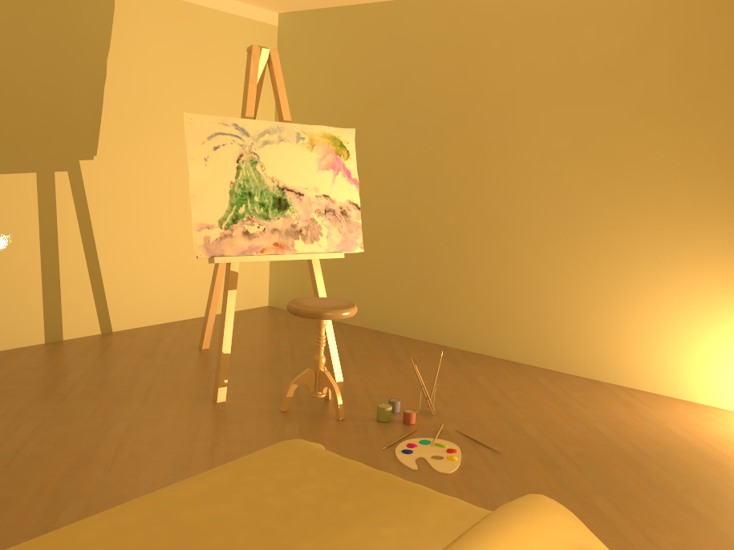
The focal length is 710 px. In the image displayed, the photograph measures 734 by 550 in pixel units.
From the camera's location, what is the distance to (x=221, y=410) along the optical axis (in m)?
3.50

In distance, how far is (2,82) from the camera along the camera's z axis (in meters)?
4.11

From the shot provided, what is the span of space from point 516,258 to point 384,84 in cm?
162

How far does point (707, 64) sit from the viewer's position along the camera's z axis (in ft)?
12.8

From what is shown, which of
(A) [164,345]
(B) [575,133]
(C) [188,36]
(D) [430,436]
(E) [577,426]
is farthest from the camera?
(C) [188,36]

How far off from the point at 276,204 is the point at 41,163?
1.63m

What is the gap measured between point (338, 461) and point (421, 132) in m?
3.47

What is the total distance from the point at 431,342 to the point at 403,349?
32 centimetres

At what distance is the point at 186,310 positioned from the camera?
5.41 metres

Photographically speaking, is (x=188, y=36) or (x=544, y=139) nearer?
(x=544, y=139)

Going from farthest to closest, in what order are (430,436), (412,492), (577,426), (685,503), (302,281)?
(302,281)
(577,426)
(430,436)
(685,503)
(412,492)

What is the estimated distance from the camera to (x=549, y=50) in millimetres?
4421

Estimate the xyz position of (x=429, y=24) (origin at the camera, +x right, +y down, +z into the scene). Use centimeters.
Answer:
(43, -172, 492)

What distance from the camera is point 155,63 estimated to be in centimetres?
490

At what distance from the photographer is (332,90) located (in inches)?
216

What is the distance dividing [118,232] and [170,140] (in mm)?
769

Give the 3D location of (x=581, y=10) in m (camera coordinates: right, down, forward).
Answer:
(1.28, -1.58, 4.29)

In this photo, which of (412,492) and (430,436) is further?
(430,436)

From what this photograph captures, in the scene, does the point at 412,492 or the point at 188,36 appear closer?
the point at 412,492

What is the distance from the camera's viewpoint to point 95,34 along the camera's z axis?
14.8 ft

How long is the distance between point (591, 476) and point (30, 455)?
7.57ft

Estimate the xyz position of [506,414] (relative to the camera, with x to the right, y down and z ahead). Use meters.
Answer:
(0.73, 0.72, 3.69)

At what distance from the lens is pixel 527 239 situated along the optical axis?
15.1 ft
